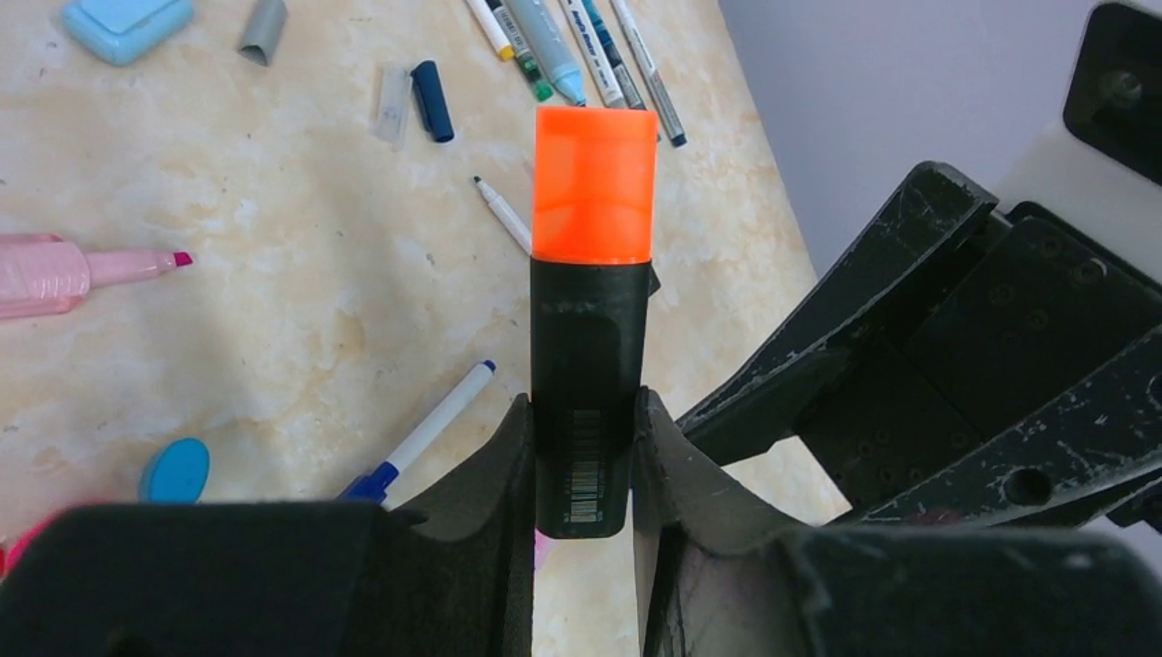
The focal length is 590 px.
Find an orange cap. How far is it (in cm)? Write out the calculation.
Location: (595, 143)
Opposite edges: (590, 263), (597, 108)
Size in pixels = √((597 - 590)² + (263 - 108)²) = 155 px
Physical size ≈ 3.2 cm
Distance = focal length · physical size / size in pixels = 590 · 3.2 / 155 = 12.2 cm
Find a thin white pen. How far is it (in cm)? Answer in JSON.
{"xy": [514, 225], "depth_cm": 32.9}
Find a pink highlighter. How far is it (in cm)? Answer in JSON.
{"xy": [50, 273], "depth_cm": 19.1}
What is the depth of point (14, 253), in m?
0.19
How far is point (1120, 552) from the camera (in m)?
0.03
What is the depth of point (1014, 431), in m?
0.13
